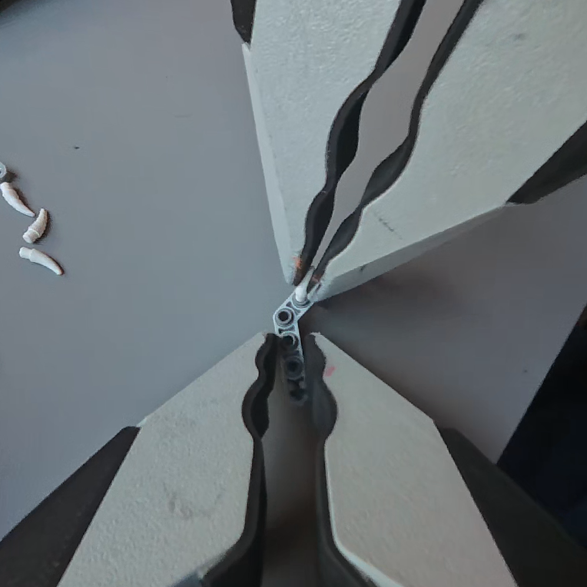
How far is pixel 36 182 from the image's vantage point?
0.167 metres

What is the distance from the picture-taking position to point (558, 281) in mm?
191

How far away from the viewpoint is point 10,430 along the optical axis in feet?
0.423

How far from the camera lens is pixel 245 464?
0.082m

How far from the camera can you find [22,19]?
19.7 cm

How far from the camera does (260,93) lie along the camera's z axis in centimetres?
10.2

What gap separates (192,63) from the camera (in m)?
0.204
